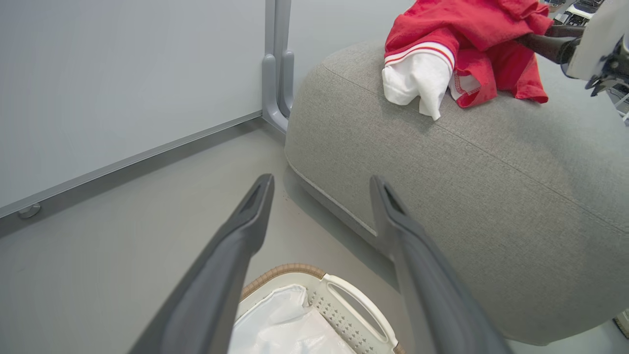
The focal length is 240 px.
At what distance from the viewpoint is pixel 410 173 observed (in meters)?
0.35

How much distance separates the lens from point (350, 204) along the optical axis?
0.46m

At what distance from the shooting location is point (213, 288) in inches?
2.57

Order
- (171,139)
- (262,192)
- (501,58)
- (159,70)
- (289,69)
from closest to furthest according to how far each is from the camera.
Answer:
(262,192) → (501,58) → (159,70) → (171,139) → (289,69)

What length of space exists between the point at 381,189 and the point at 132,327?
498mm

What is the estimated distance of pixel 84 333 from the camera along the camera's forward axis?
362 mm

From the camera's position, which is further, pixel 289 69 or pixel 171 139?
pixel 289 69

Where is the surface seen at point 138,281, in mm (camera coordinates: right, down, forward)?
(-337, 179, 434)

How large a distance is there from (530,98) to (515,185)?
0.510ft

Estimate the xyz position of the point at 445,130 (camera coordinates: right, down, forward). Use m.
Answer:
(0.177, -0.077, 0.325)

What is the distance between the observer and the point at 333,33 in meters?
0.78

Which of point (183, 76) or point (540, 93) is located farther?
point (183, 76)

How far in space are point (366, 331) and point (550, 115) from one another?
1.328 feet

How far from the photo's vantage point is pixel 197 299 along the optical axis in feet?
0.20

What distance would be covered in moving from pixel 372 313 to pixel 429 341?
0.967 ft

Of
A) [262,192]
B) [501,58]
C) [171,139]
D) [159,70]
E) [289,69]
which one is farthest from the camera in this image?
[289,69]

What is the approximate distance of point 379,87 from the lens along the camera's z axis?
373mm

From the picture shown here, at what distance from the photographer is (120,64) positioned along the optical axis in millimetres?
426

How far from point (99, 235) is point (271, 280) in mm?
410

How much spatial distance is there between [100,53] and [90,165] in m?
0.24

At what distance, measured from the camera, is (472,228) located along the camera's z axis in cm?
32.0

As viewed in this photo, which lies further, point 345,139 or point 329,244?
point 329,244

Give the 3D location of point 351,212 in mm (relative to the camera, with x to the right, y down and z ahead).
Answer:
(69, 51, 470)
